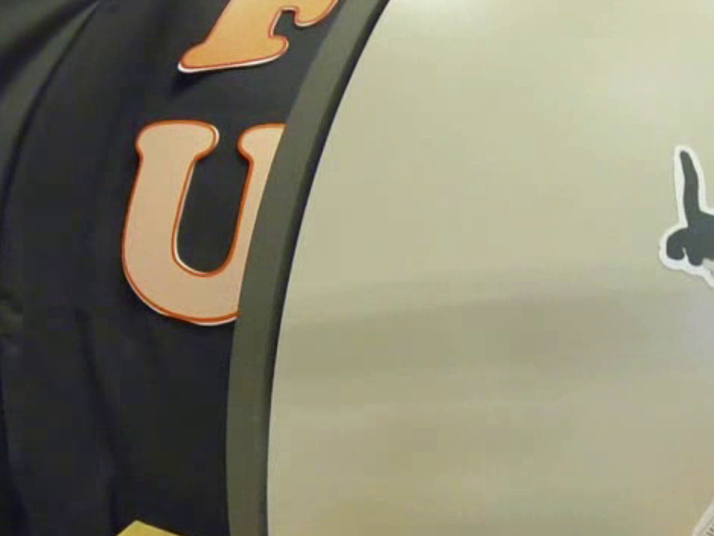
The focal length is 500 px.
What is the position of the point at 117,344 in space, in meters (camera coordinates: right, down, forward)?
(-0.399, 0.113, 0.720)

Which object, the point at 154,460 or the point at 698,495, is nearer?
the point at 698,495

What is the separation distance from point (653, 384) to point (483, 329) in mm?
55

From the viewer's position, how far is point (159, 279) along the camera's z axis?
0.699 meters

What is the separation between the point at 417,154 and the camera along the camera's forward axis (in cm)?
14.8

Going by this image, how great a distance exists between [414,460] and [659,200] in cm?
11.9

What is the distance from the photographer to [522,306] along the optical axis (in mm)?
134

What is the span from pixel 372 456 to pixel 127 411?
0.719m

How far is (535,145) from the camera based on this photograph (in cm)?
13.7

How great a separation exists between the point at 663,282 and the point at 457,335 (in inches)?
2.53

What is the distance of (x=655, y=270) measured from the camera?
122mm

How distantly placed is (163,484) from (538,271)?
2.608 ft

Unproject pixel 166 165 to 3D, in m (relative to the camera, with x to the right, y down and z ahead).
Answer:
(-0.305, -0.185, 0.704)

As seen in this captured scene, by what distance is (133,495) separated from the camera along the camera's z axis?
72.0cm

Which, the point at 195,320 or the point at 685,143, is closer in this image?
the point at 685,143

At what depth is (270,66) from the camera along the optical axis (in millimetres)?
699

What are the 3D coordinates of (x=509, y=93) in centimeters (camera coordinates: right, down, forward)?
(4.3, -6.4, 14.2)

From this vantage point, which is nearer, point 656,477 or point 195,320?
point 656,477

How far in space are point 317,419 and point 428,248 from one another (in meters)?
0.070

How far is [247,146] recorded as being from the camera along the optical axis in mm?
679

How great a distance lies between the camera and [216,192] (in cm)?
68.6
